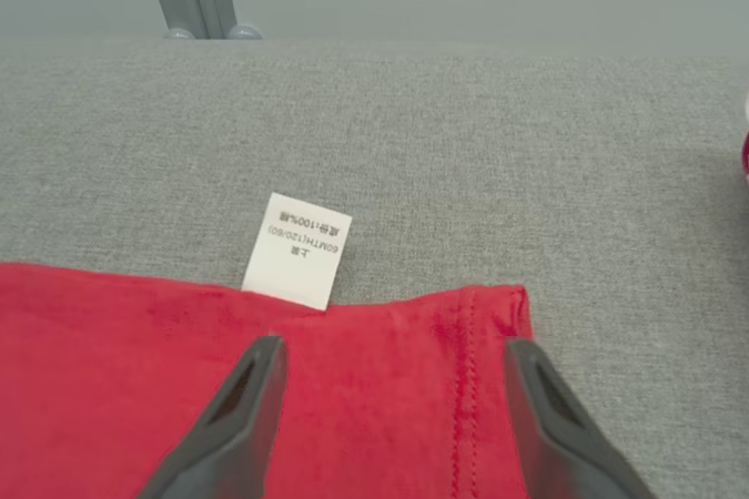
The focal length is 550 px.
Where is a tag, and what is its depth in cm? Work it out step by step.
Pixel: (299, 248)
Edge pixels: (283, 299), (310, 204)
Span in pixels = √((310 − 283)² + (299 − 204)²) = 99 px
Real span ≈ 3.0 cm
Distance = focal length × real span / span in pixels = 550 × 3.0 / 99 = 16.7 cm
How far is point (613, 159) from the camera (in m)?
0.22
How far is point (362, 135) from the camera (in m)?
0.23
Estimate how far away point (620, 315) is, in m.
0.17
